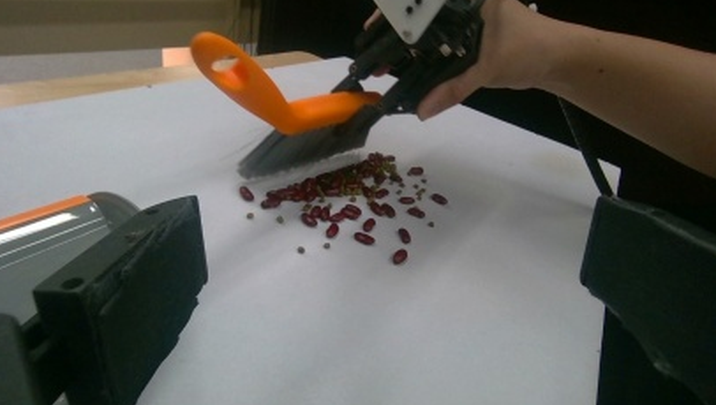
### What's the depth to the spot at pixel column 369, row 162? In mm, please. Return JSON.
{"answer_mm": 395}

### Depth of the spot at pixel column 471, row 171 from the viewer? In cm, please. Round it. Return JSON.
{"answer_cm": 44}

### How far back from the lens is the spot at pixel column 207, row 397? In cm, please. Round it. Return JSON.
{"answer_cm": 17}

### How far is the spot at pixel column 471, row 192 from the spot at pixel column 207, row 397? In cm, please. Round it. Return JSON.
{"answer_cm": 31}

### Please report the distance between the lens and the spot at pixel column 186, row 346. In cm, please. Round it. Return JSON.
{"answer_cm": 19}

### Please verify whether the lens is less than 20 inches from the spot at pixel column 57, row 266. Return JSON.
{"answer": true}

